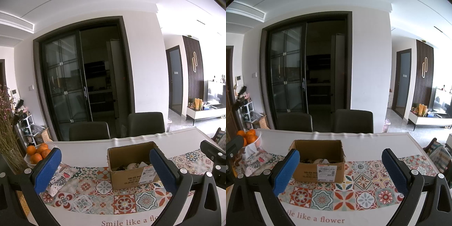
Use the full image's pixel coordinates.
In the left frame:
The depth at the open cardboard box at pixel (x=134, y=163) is fifty-one centimetres.
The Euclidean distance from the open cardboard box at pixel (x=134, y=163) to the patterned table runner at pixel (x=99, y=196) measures twenty-five centimetres.
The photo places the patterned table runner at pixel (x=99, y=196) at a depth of thirty-seven centimetres.
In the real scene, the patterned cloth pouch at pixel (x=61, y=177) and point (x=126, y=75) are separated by one hundred fifty-six centimetres, point to point.
